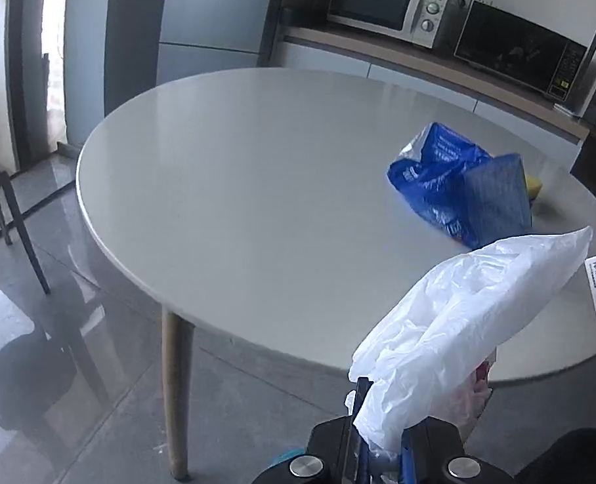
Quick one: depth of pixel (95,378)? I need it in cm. I'd estimate 96.6 cm.
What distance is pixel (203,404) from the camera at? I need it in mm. Estimated at 956 mm.
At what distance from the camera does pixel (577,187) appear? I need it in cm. Close to 56.7 cm.
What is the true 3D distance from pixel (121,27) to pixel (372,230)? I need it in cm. Looks like 162.1 cm.
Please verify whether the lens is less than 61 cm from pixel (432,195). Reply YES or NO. YES
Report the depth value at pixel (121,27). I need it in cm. Somewhere near 140.7 cm.
